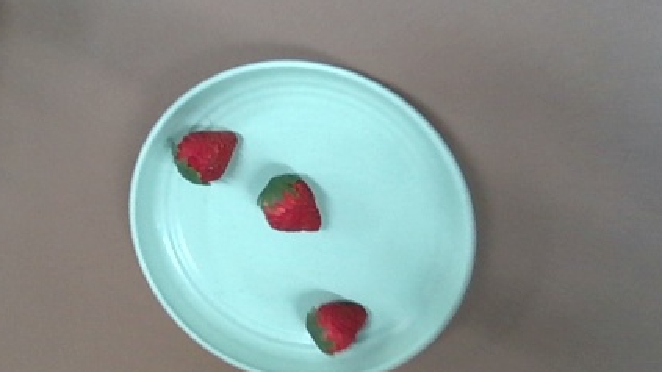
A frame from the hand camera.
In terms of real-world dimensions, which object is larger, the red strawberry at (288, 203) or the mint-green plate at (240, 282)? mint-green plate
To get to the mint-green plate at (240, 282), what vertical direction in the photo does the red strawberry at (288, 203) need to move in? down
